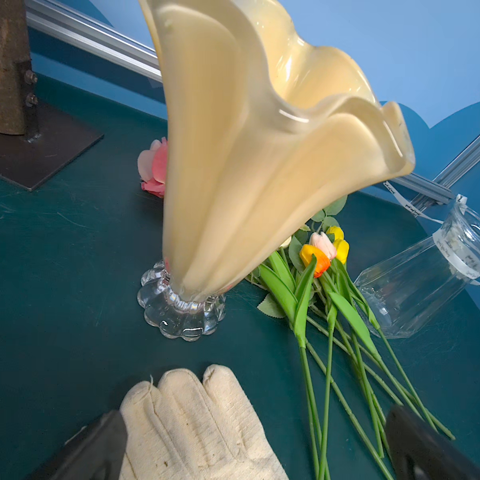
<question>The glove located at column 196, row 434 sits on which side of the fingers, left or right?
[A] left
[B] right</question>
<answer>[A]</answer>
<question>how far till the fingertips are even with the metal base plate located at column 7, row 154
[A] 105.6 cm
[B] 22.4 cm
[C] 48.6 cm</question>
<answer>[B]</answer>
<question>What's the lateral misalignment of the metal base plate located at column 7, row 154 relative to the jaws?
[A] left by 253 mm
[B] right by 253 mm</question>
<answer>[A]</answer>
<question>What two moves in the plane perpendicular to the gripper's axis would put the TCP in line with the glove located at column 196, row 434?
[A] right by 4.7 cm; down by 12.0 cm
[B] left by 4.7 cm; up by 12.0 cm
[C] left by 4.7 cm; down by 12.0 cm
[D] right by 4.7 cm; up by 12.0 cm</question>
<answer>[C]</answer>
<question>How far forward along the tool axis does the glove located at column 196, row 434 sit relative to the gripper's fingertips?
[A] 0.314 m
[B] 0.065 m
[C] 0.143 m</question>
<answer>[B]</answer>
